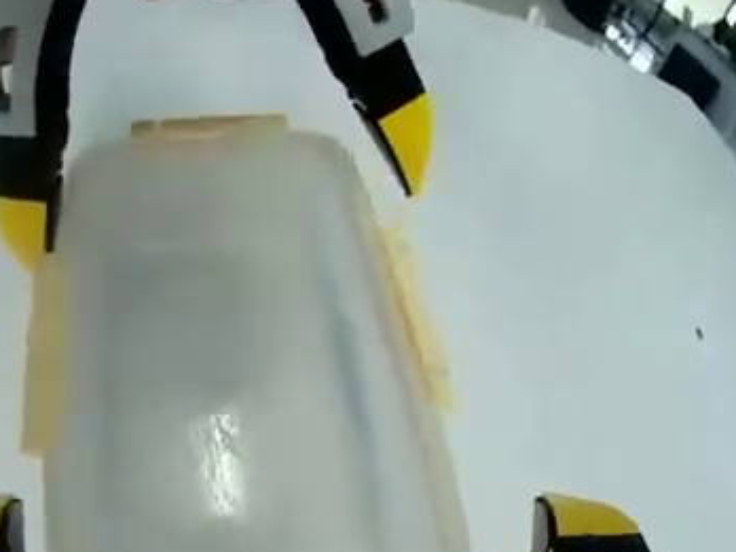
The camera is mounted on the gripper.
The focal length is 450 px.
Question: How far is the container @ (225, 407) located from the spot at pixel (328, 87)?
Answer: 9.6 inches

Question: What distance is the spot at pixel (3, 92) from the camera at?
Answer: 3.4 inches

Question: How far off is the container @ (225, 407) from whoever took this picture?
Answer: 6.7 inches

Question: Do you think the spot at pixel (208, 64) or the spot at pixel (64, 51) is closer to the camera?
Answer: The spot at pixel (64, 51)

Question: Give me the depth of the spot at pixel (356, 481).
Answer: 6.7 inches

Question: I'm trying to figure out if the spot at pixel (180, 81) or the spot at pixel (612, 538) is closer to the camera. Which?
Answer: The spot at pixel (612, 538)

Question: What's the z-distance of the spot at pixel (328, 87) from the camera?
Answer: 12.4 inches

